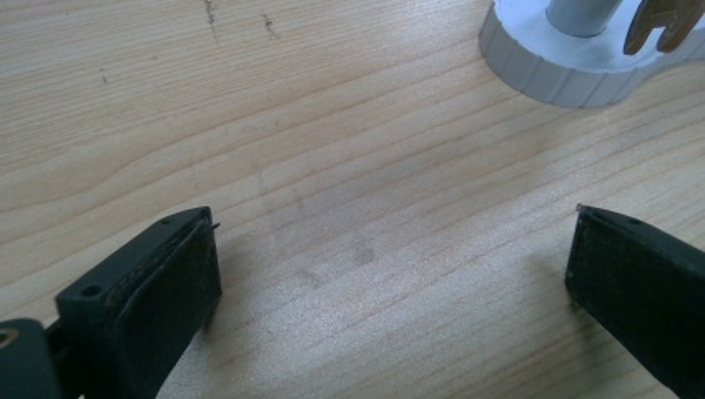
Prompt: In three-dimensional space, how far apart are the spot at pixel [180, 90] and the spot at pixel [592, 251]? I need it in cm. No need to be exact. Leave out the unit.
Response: 13

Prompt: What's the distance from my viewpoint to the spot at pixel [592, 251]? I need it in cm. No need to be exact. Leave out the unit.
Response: 8

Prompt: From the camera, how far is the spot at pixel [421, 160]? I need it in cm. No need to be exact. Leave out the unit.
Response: 11

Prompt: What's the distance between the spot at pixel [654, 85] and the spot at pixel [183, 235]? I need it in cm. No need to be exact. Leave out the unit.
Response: 16

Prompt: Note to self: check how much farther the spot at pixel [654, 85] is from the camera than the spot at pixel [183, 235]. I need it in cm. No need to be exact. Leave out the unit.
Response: 5

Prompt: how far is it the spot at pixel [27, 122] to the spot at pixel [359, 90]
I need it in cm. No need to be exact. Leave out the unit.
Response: 11

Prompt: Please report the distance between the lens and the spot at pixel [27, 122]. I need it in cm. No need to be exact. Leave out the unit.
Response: 12

